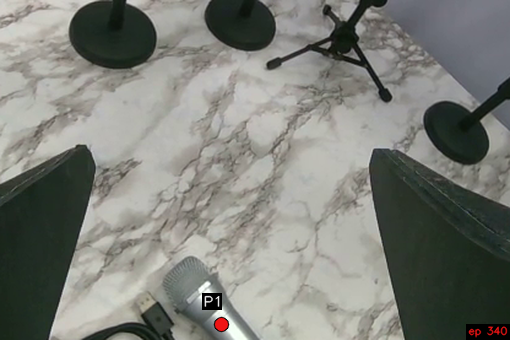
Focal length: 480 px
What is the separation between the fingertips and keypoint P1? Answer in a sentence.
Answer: From the fingertips, the distance to keypoint P1 comes to 33.6 cm.
